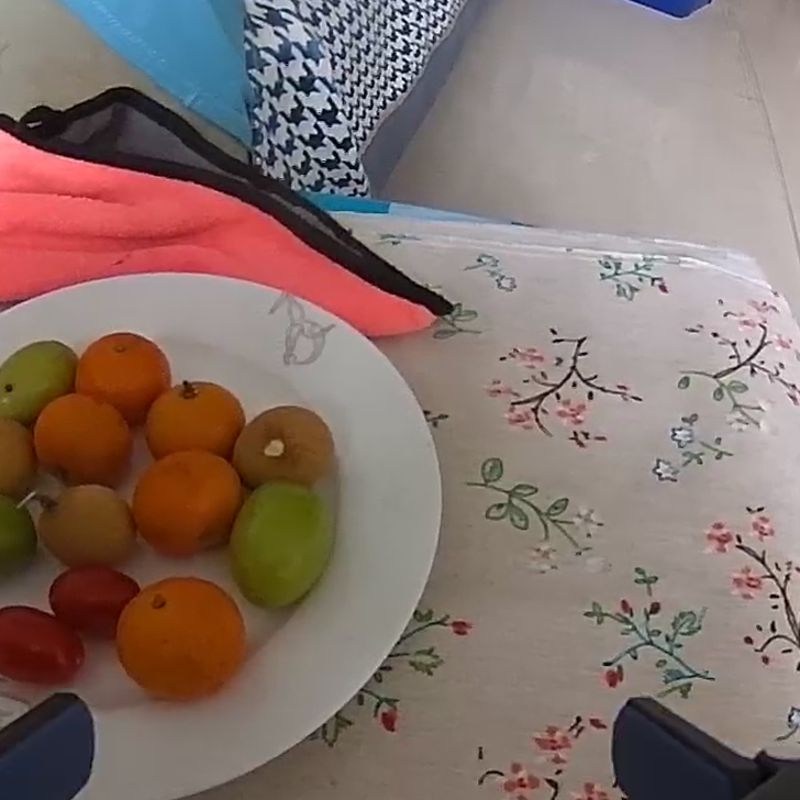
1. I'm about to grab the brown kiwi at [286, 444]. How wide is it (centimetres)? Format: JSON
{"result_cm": 2.9}
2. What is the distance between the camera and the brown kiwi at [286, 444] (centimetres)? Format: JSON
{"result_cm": 23.5}
